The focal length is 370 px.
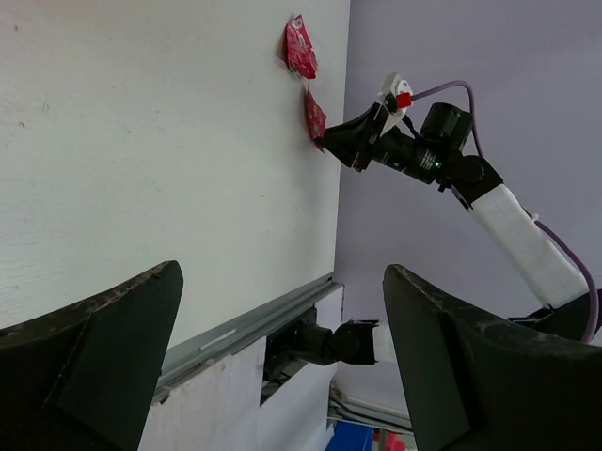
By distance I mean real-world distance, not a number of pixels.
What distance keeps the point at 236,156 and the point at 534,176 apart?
0.621 metres

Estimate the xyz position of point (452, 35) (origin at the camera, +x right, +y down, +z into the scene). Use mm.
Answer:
(336, -410, 772)

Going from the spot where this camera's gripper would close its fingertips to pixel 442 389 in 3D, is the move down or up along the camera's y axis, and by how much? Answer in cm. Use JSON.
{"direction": "down", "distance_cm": 2.3}

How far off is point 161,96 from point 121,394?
0.286m

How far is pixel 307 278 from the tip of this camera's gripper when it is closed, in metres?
0.548

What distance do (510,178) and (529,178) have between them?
0.110ft

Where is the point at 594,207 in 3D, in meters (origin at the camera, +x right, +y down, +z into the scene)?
(0.571, -0.042, 0.695)

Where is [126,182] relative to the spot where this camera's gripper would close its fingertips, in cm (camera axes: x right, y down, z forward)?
(-13.1, -5.4, 14.9)

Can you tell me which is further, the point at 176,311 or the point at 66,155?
the point at 66,155

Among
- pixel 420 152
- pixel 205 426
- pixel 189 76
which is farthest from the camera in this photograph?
pixel 420 152

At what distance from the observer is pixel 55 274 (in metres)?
0.250

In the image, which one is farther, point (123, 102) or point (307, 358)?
point (307, 358)

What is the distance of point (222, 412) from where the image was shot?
456 millimetres

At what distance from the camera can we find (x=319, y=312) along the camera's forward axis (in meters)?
0.753

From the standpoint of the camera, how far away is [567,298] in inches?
18.80

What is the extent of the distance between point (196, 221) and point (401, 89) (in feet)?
1.103

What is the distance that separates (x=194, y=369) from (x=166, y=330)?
29.8cm

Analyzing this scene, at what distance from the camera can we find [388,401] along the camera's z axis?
867mm

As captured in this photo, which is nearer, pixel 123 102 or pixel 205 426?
pixel 123 102

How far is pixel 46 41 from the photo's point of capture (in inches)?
9.15

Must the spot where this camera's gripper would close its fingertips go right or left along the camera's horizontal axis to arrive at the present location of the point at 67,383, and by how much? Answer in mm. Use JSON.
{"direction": "left", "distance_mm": 42}

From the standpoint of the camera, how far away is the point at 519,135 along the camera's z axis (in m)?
0.736

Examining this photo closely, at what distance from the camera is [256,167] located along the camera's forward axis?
1.599 ft

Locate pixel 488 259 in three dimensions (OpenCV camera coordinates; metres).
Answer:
(0.408, 0.065, 0.769)

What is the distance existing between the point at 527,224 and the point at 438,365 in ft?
1.638

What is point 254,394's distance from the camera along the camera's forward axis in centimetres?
53.4

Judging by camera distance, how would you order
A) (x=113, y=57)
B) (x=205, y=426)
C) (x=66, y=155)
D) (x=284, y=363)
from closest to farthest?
(x=66, y=155)
(x=113, y=57)
(x=205, y=426)
(x=284, y=363)
